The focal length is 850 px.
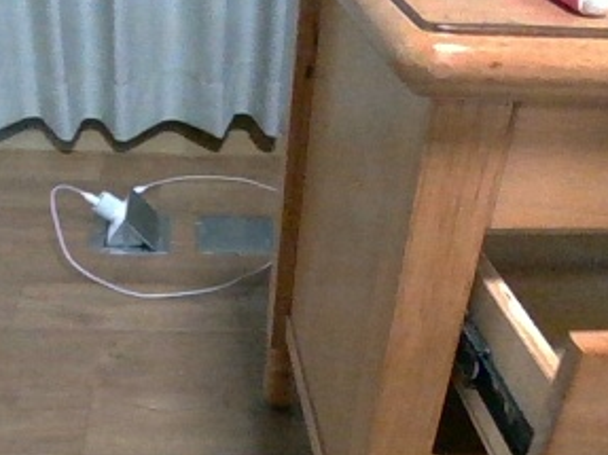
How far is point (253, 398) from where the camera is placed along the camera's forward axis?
953mm

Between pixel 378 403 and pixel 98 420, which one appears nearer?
pixel 378 403

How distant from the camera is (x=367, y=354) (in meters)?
0.47

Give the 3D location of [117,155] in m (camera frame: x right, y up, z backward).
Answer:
(-0.337, 0.129, -1.523)

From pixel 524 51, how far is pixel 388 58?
0.176 ft

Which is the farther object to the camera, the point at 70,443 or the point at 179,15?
the point at 179,15

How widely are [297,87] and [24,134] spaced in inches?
38.57

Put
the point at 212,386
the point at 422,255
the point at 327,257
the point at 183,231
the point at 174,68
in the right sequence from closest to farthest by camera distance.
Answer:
the point at 422,255 < the point at 327,257 < the point at 212,386 < the point at 183,231 < the point at 174,68

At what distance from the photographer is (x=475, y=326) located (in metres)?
0.45

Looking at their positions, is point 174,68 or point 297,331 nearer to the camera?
point 297,331

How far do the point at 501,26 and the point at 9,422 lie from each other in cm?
70.9

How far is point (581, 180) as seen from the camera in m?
0.41

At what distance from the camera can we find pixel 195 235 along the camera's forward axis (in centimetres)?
128.2

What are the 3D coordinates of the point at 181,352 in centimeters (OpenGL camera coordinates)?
(-15.0, -15.3, -101.8)

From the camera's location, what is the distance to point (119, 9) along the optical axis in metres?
1.43

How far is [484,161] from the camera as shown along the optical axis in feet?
1.28

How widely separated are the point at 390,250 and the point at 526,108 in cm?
9.9

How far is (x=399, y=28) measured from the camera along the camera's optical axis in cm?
36.9

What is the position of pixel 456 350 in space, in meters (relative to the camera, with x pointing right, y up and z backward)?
(0.078, -0.064, -0.444)

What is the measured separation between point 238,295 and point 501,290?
28.99 inches

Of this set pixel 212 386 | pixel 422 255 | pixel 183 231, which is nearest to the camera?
pixel 422 255

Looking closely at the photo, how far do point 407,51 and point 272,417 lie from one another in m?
0.64

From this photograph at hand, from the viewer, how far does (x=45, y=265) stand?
1162 mm
